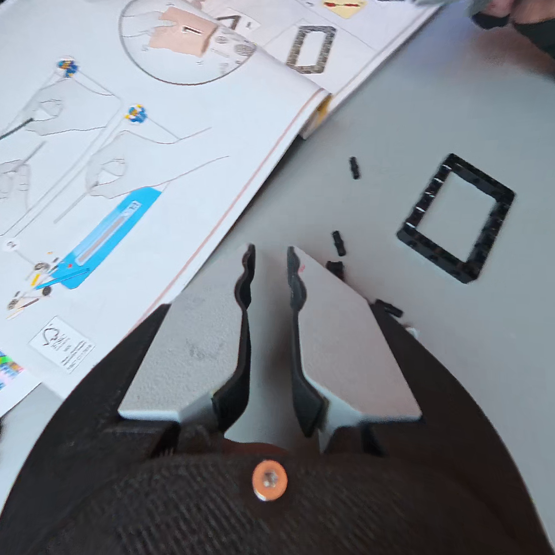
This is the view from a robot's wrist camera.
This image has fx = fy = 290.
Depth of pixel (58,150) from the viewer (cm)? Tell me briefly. About 16.5 centimetres from the camera.
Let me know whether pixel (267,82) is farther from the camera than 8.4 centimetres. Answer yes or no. Yes.
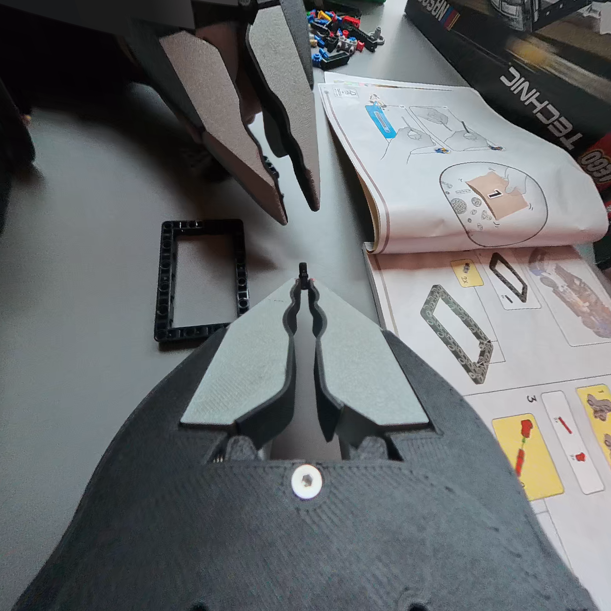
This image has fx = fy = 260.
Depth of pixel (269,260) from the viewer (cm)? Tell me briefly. About 18.8 centimetres from the camera.
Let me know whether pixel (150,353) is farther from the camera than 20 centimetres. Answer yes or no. No.
